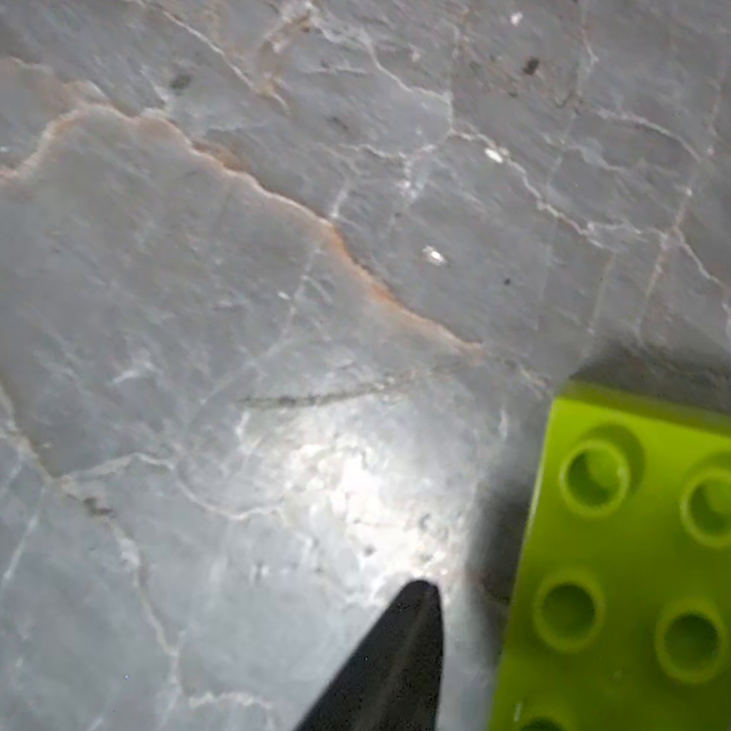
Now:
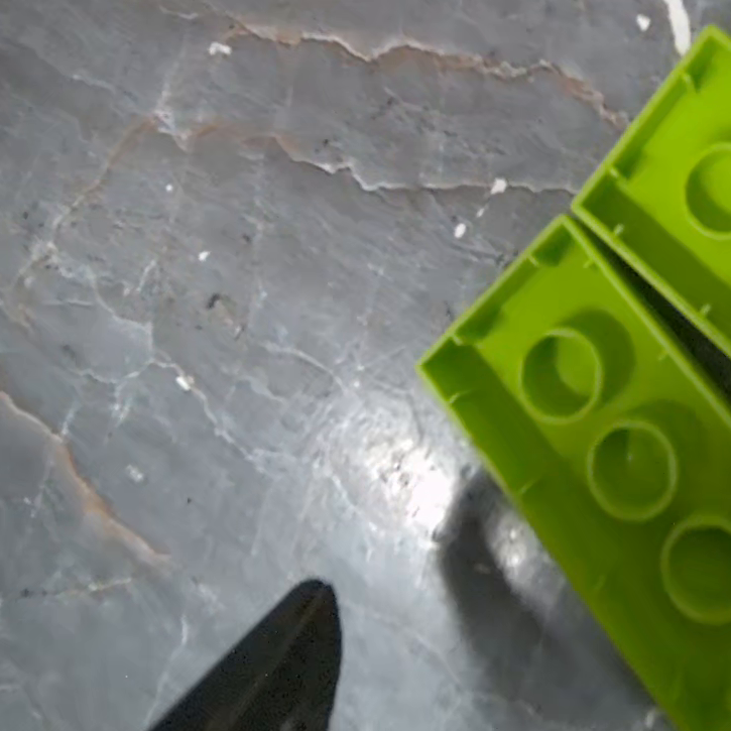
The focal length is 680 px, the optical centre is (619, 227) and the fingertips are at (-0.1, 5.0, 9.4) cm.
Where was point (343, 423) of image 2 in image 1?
[695, 191]
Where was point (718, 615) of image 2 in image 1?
out of view
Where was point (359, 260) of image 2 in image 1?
[709, 23]
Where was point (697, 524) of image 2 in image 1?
out of view
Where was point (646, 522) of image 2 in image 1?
out of view
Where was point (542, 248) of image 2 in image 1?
out of view
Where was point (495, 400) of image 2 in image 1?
out of view
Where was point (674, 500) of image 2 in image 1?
out of view
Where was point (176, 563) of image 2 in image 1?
[492, 350]
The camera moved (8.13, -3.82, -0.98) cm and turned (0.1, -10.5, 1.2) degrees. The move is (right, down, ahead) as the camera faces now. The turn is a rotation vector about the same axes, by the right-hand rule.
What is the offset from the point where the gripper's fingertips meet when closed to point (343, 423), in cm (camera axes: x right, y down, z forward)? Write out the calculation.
Same point in image 1: (695, 191)
Lens distortion: small
Without the rotation = (695, 191) rotated by (-0.1, 10.5, -1.2) degrees = (824, 188)
Disparity in x = 824 − 343 = 481 px
Pixels from centre = 824 − 619 = 205 px
Depth = (focal length × move right − pixels from centre × move ahead) ÷ disparity = (680 × 8.13 − 205 × (-0.98)) ÷ 481 = (5528.4 − (-200.9)) ÷ 481 = 5729.3 ÷ 481 = 11.9 cm
Right of the camera ≈ -4.8 cm
Down from the camera ≈ 3.2 cm
From the fingertips = (right, down, depth) − fingertips = (-4.8, 3.2, 11.9) − (-0.1, 5.0, 9.4) = (-4.7, -1.8, 2.5) cm
Between the fingers? no
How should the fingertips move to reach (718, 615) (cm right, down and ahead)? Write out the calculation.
Same point in image 1: out of view, so can't triangulate
Depth ≈ 9.1 cm
Right of the camera ≈ 1.3 cm
Down from the camera ≈ 4.9 cm
From the fingertips = (right, down, depth) − fingertips = (1.3, 4.9, 9.1) − (-0.1, 5.0, 9.4) = (1.4, -0.1, -0.3) cm
Between the fingers? yes
